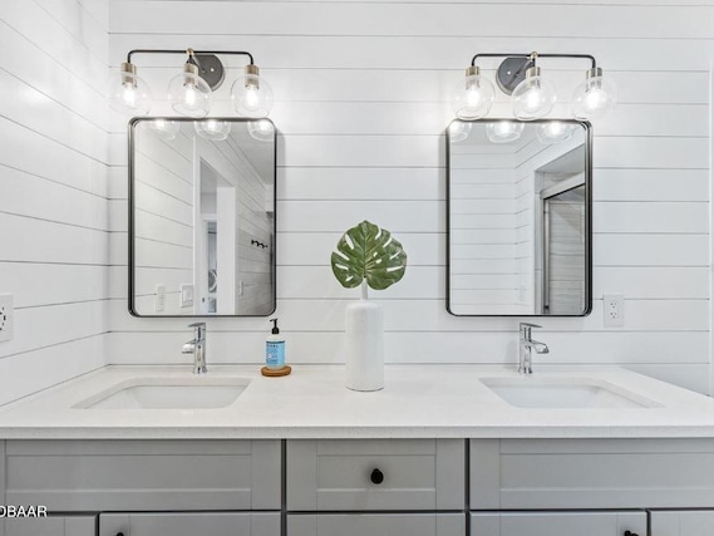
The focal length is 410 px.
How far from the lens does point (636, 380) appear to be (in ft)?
4.61

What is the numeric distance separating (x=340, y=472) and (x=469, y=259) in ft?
2.89

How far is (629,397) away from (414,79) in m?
1.30

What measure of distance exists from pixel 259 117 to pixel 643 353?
1.67 meters

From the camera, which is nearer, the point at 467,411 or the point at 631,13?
the point at 467,411

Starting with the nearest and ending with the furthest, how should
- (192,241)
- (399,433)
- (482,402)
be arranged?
(399,433), (482,402), (192,241)

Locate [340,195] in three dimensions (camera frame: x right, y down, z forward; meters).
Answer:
(-0.06, -0.27, 1.52)

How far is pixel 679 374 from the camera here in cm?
154

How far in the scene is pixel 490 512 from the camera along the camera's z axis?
99cm

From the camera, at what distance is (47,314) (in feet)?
3.86

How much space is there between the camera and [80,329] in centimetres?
133

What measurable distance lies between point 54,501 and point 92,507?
9cm

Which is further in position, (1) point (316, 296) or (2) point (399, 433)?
(1) point (316, 296)

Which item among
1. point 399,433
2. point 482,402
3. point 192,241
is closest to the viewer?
point 399,433

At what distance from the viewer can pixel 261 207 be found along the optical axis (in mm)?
1480

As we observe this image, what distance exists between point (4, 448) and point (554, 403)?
159cm

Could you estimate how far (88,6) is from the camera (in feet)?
4.52

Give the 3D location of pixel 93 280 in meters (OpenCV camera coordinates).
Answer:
(-0.93, 0.04, 1.40)

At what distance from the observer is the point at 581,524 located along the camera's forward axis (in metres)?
1.00

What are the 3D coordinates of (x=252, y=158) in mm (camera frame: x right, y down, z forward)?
(-385, -402, 1482)

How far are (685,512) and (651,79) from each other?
144 centimetres

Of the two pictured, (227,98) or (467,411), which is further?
(227,98)

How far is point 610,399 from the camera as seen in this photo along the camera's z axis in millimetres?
1355
